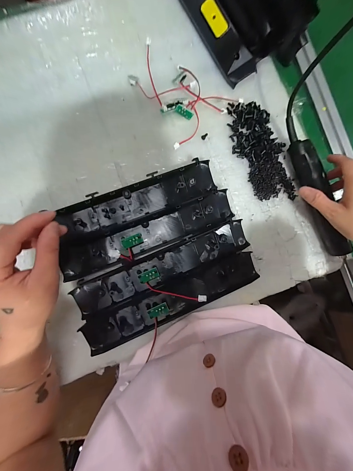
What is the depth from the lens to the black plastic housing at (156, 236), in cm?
30.9
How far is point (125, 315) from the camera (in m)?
0.297
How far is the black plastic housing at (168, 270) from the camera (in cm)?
31.2
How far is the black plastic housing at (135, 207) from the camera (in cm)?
31.3
